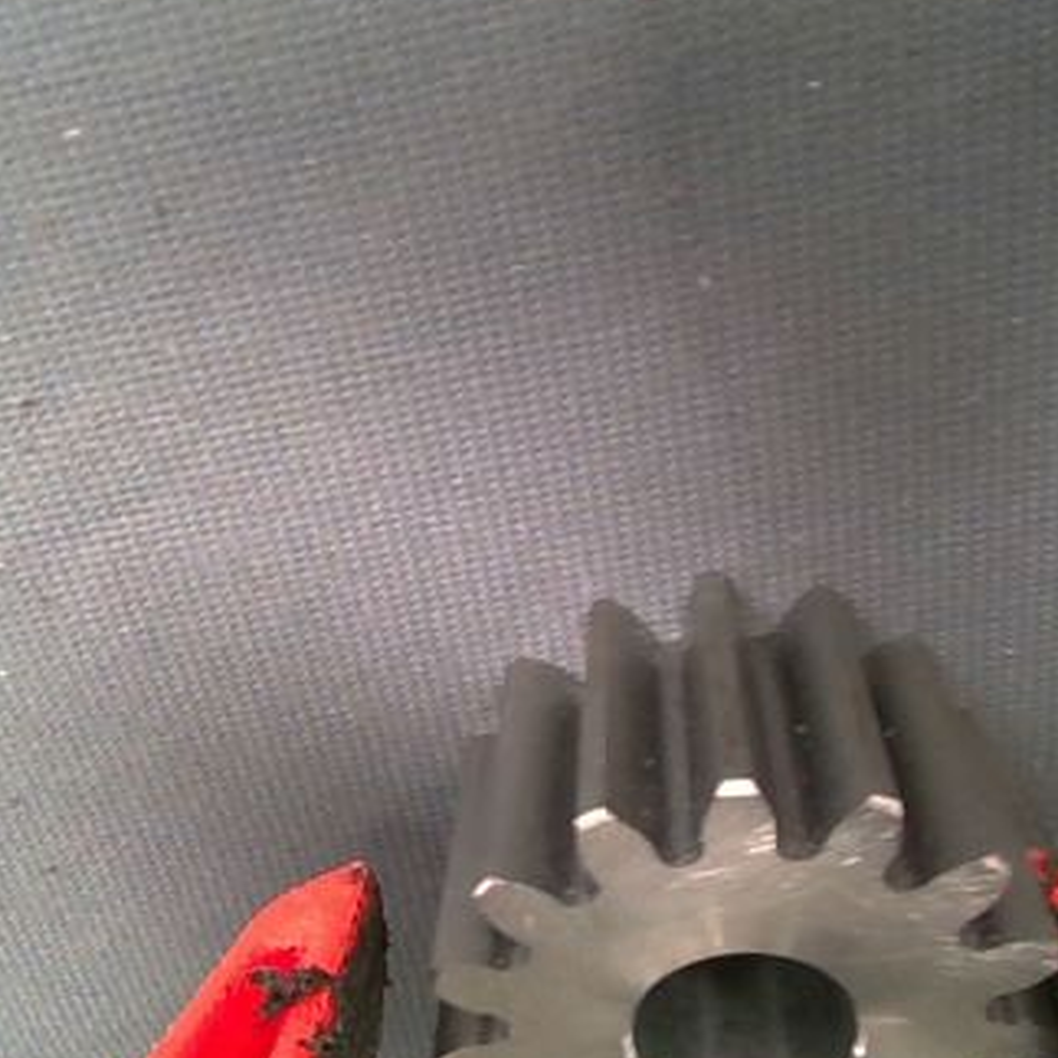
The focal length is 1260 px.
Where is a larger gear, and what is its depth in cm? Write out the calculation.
Location: (745, 931)
Endpoints: (449, 869), (1057, 945)
Size in the image = sqrt((1057 - 449)**2 + (945 - 869)**2) = 613 px
Actual size ~ 3.9 cm
Depth = focal length * actual size / size in the image = 1260 * 3.9 / 613 = 8.0 cm
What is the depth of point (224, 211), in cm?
8.2
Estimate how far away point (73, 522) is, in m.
0.094
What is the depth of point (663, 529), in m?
0.095
